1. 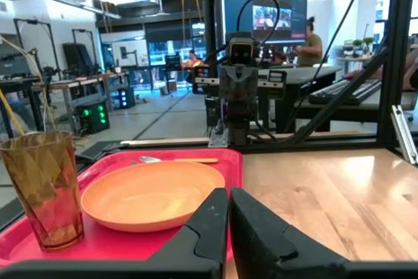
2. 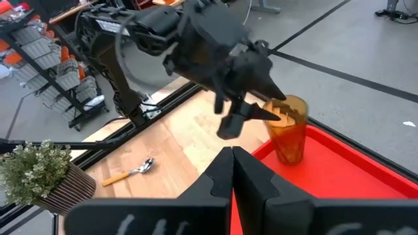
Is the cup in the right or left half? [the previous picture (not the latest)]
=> left
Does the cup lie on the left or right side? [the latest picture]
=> right
